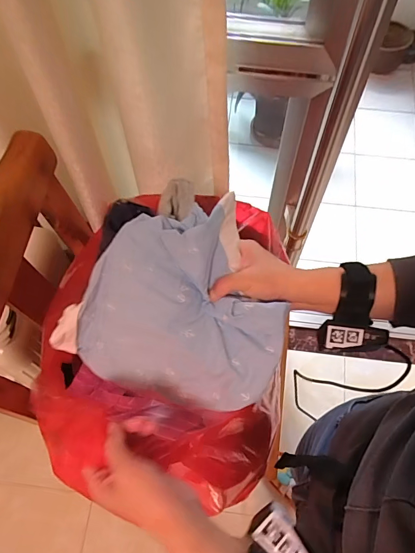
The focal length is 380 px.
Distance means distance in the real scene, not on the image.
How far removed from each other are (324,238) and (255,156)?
1.666ft

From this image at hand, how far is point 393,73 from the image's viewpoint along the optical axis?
78.30 inches

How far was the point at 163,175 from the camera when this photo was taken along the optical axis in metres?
0.68

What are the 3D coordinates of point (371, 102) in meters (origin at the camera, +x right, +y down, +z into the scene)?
(0.753, -0.766, 1.923)

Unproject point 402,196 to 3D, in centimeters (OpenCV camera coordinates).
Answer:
(85.1, -32.5, 174.7)

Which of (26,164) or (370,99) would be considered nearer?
(26,164)

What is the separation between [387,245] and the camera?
1.76m

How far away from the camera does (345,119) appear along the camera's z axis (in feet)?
2.25

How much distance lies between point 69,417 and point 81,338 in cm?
16.8

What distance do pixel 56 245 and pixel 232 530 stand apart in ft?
3.11

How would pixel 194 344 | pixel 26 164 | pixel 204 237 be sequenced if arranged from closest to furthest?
pixel 204 237 < pixel 194 344 < pixel 26 164

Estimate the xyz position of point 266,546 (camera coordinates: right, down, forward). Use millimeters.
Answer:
(46, 209, 262)

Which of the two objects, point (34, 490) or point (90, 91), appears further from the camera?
point (34, 490)

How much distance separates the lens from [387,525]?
268 millimetres

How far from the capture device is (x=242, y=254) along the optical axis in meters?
0.44

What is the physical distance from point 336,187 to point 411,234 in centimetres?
39.4

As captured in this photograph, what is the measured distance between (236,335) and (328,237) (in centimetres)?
144.5

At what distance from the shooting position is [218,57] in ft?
1.91

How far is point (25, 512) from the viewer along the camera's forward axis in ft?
3.71

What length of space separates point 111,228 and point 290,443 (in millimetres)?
1057

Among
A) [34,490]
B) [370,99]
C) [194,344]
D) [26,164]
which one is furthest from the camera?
[370,99]

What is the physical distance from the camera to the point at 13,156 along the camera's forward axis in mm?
626

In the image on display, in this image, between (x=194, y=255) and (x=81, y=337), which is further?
(x=81, y=337)
